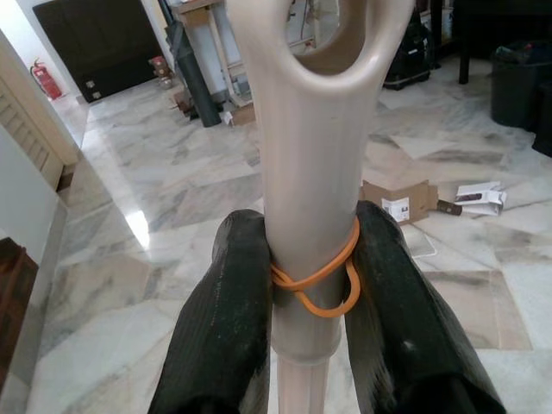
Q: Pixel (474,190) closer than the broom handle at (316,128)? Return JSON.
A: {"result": false}
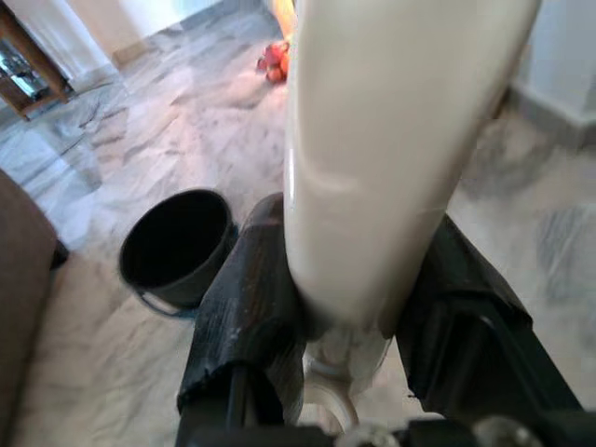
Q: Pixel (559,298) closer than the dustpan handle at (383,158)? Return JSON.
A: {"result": false}
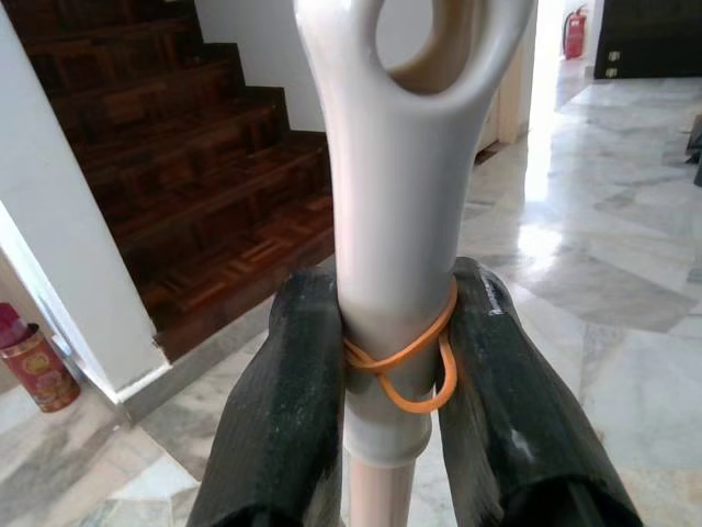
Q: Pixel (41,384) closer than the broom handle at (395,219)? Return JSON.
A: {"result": false}
